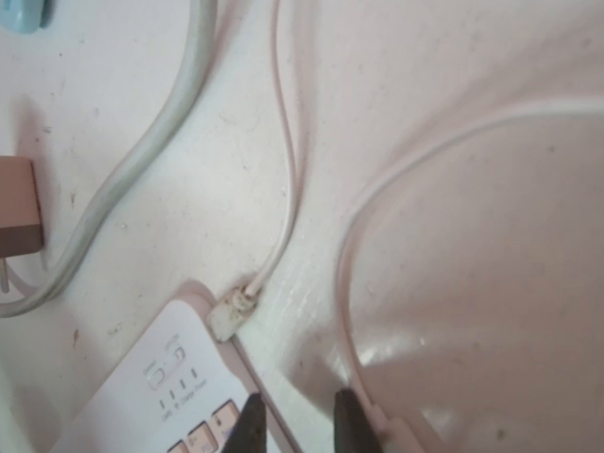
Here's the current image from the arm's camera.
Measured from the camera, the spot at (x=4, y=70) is 7 in away.
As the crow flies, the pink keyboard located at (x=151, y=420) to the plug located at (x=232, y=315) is 3 in.
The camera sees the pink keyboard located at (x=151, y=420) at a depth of 6 in.
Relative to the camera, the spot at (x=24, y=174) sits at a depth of 7 in.
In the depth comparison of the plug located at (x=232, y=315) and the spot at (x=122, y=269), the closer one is the plug located at (x=232, y=315).
